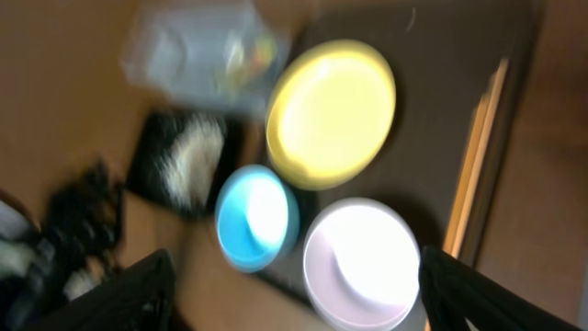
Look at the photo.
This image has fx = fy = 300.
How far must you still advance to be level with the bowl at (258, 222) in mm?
280 millimeters

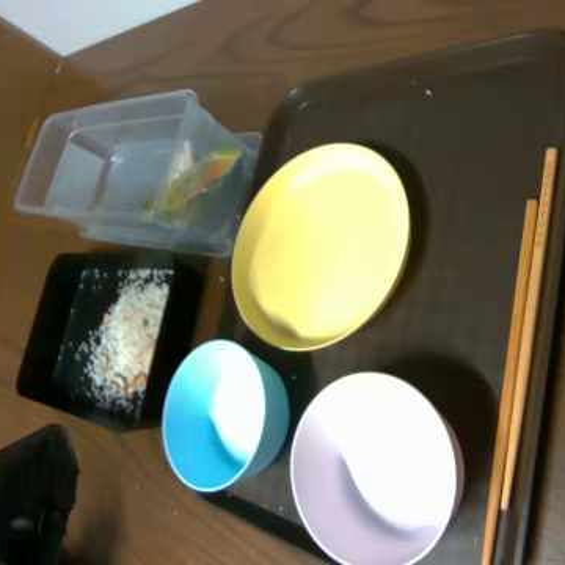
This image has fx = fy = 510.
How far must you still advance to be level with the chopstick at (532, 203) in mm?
266 millimeters

